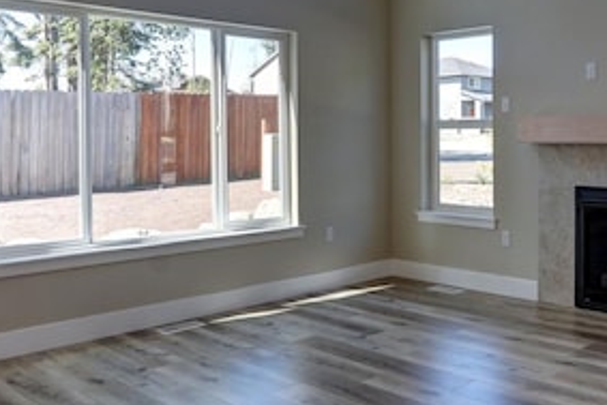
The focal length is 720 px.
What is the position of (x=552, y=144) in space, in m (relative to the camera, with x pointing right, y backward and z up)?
(1.86, -5.10, 0.43)

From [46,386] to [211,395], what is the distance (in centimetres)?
89

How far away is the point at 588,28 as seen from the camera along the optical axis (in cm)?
482

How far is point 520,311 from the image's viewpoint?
502 centimetres

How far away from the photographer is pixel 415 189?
6.21 m

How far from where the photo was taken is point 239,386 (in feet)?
12.4

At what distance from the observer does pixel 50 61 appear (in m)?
4.70

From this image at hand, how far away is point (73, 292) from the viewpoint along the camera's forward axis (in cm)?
481

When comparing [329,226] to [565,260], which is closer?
[565,260]

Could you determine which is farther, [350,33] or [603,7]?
[350,33]

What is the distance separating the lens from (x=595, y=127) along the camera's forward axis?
4689mm

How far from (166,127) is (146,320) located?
131 centimetres

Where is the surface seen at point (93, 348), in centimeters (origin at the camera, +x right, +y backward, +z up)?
(-122, -468, -86)

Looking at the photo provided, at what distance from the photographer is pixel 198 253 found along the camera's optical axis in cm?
534

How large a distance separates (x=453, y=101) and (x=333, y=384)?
3051mm

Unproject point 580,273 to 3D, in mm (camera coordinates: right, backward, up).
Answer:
(2036, -5038, -528)

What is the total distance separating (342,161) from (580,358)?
9.16ft

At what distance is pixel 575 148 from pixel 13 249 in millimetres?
3729

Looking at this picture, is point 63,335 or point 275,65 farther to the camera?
point 275,65

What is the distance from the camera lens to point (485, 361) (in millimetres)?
3966

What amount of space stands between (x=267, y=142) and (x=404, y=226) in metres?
1.48
